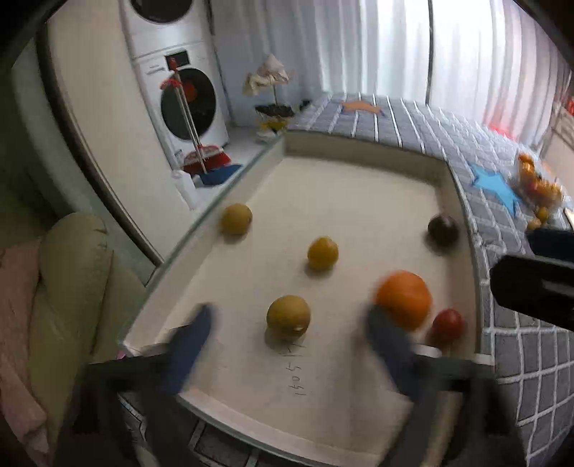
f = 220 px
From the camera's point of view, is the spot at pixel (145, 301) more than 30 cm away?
No.
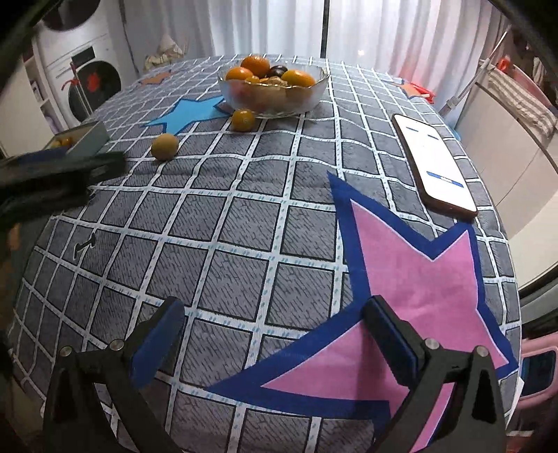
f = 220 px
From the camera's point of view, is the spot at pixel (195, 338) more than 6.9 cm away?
Yes.
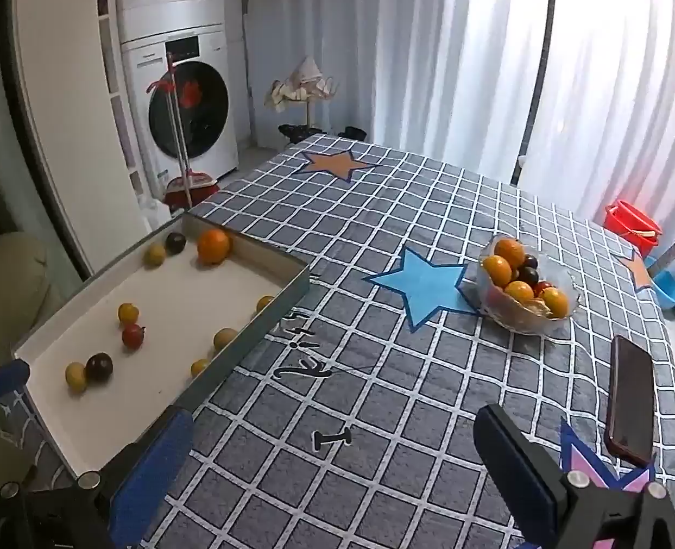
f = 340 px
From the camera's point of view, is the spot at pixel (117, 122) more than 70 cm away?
Yes.
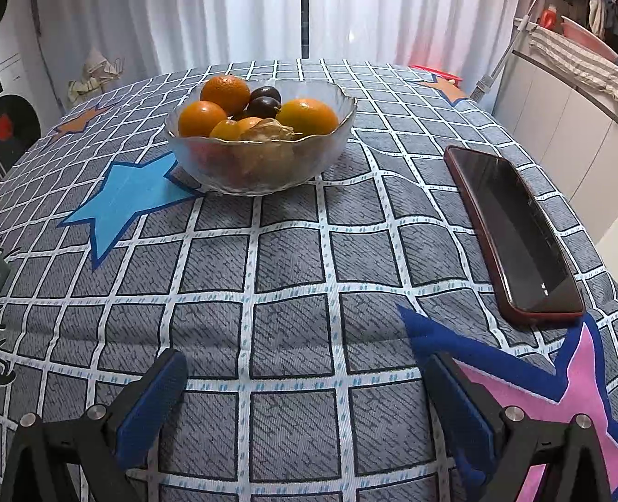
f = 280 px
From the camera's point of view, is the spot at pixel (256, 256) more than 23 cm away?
No.
